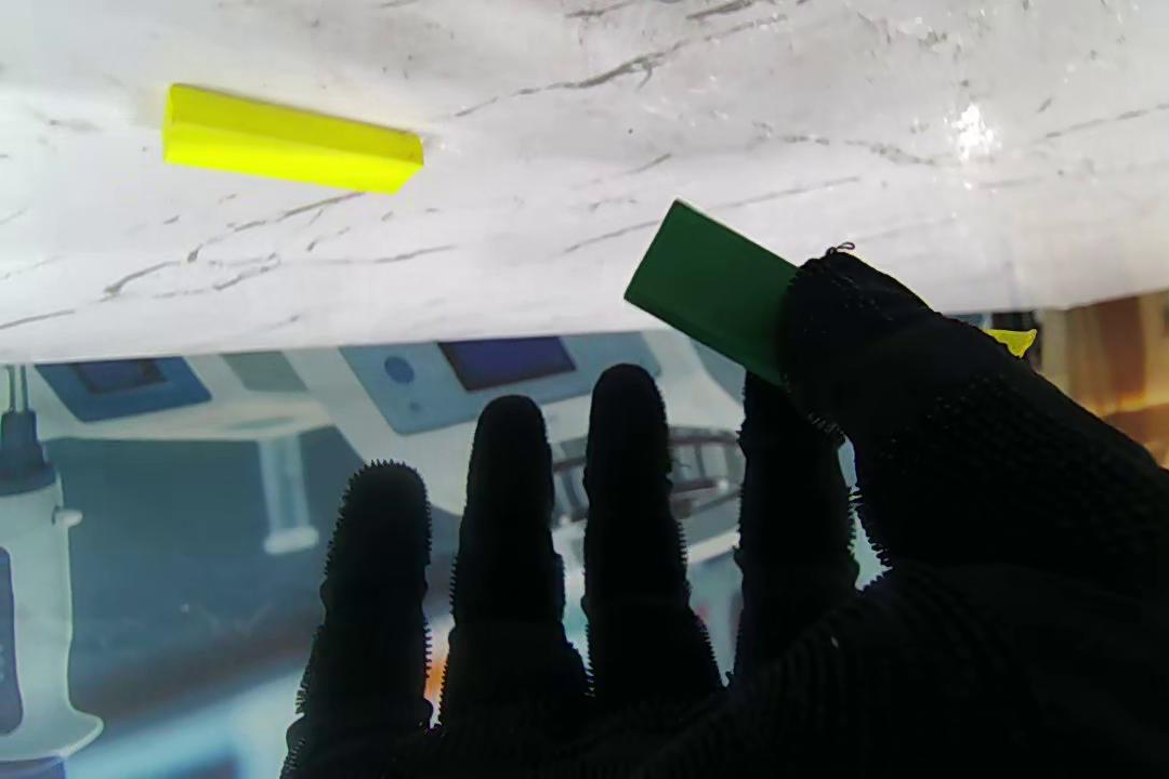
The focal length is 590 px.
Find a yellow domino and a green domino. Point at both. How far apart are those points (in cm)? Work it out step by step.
Yellow domino: pixel (287, 140), depth ≈ 11.2 cm
Green domino: pixel (707, 288), depth ≈ 9.7 cm
Gap in the image plane ≈ 8.5 cm
Depth gap = 11.2 − 9.7 = 1.5 cm
Straight-line distance = √(gap in the image plane² + depth gap²) = √(8.5² + 1.5²) = 8.6 cm
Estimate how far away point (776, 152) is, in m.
0.158
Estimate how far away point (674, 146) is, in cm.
15.1
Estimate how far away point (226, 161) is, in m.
0.115
